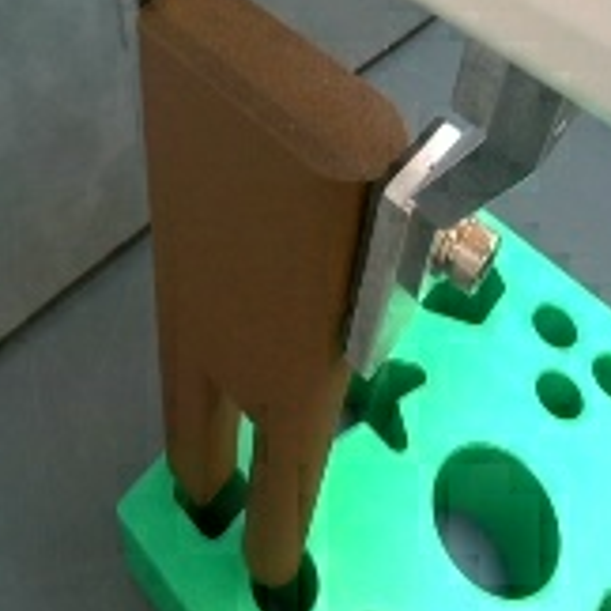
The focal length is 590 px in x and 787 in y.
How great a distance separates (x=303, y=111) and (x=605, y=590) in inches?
8.05

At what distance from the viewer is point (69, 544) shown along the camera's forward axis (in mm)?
265

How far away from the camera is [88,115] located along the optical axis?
0.34 m

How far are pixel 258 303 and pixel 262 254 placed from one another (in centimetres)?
1.2

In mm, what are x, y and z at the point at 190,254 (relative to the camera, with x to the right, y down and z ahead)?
(-31, -10, 155)

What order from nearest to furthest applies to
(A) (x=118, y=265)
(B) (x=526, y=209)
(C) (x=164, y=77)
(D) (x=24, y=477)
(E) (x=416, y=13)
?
(C) (x=164, y=77)
(D) (x=24, y=477)
(A) (x=118, y=265)
(B) (x=526, y=209)
(E) (x=416, y=13)

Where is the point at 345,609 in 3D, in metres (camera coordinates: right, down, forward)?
(0.015, 0.086, 0.223)

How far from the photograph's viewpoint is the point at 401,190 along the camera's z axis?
0.366ft

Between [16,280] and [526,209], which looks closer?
[16,280]

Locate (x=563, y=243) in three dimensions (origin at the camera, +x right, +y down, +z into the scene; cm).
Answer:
(16.8, -3.0, 41.6)

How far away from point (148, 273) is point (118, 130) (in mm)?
67

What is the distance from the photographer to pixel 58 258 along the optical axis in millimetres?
328

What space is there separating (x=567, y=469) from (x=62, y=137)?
0.941 ft

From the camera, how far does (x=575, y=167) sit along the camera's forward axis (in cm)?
45.7

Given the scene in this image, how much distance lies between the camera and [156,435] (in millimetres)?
299

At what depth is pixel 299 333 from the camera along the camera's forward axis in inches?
5.47

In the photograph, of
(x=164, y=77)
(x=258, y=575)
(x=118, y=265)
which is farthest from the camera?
(x=118, y=265)

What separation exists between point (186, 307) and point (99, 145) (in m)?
0.21

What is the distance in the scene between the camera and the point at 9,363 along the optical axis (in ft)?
1.01

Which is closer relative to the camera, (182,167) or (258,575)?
(182,167)

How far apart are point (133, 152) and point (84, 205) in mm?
40

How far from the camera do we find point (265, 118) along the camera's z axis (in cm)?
11.8

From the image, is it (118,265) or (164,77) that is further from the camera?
(118,265)
